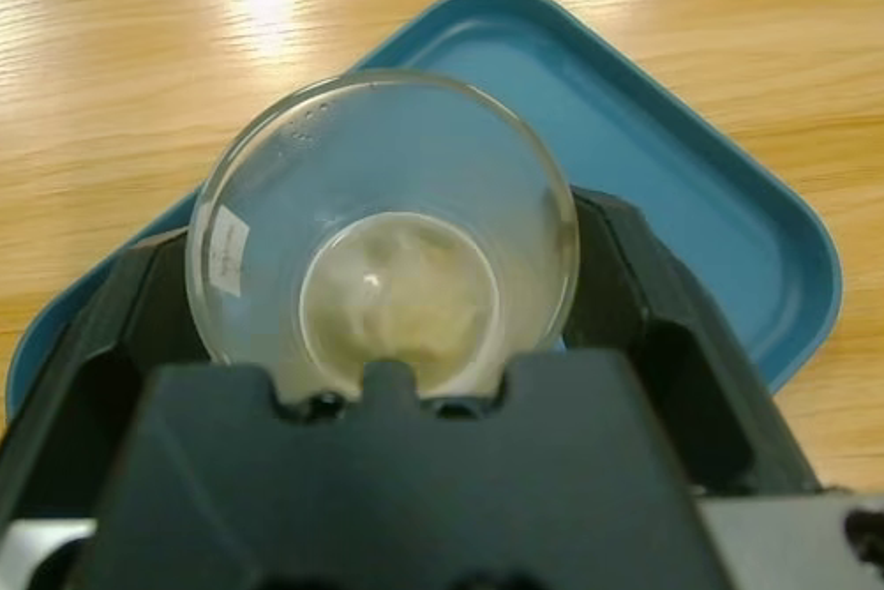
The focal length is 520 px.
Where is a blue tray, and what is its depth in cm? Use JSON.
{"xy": [681, 151], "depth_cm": 18.2}
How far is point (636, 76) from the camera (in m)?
0.184
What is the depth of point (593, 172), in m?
0.184
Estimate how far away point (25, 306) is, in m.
0.193
